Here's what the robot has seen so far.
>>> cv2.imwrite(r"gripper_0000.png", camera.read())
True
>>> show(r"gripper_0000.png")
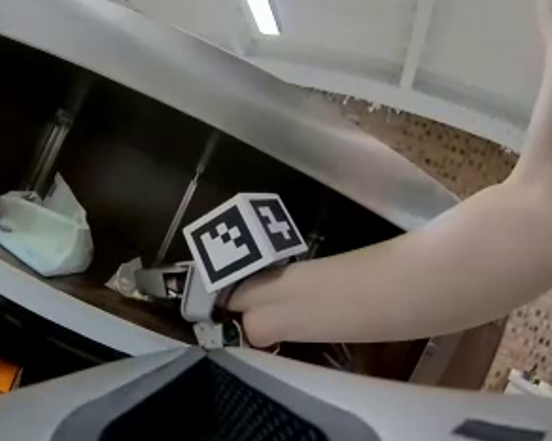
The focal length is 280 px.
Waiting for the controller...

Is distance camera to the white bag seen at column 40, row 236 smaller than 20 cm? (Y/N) N
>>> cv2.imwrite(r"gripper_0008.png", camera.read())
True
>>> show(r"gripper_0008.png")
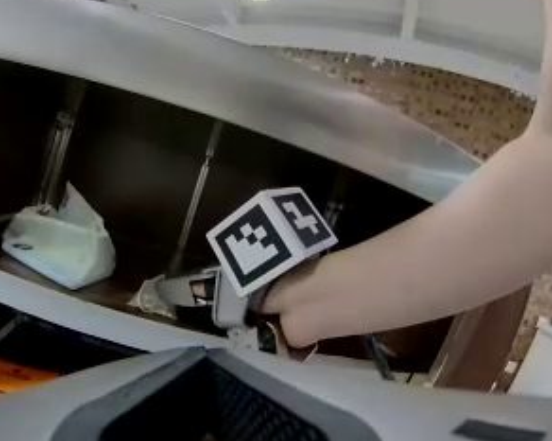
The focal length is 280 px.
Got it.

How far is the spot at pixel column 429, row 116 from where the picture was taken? 216.8 cm
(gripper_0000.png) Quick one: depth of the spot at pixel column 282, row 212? 28.1 cm
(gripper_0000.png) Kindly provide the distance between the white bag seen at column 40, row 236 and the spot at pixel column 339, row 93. 267.9 cm
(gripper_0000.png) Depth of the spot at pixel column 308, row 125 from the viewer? 28.9 cm
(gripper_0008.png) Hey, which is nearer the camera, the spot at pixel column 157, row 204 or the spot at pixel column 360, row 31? the spot at pixel column 157, row 204
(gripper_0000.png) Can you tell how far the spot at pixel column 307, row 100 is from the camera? 28.5 cm
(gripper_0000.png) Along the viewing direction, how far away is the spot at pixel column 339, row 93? 252.6 cm
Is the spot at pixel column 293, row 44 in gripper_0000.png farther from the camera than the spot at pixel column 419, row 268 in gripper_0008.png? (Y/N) Y
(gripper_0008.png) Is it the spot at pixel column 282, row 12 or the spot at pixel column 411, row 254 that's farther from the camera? the spot at pixel column 282, row 12
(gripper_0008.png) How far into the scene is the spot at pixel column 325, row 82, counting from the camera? 26.6 cm
